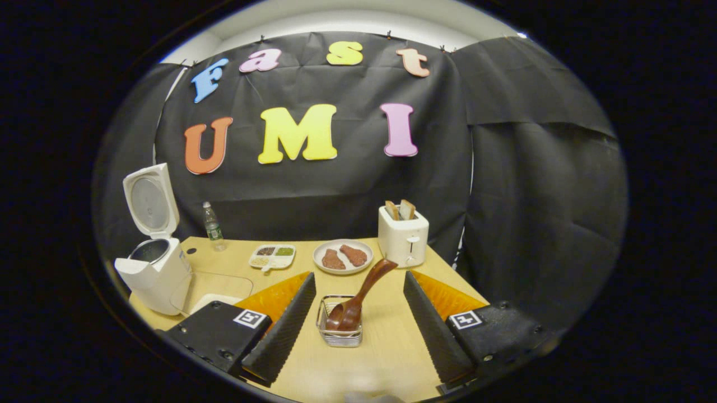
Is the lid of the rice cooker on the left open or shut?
Open

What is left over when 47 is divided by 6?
The remainder is 5, since 6 times 7 is 42.

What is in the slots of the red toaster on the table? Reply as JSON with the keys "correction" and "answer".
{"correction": "The toaster is white, not red.", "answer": "Slices of what looks like bread"}

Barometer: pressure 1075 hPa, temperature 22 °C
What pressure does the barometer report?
1075 hPa

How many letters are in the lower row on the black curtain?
Three letters

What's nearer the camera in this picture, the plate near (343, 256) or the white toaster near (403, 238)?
white toaster

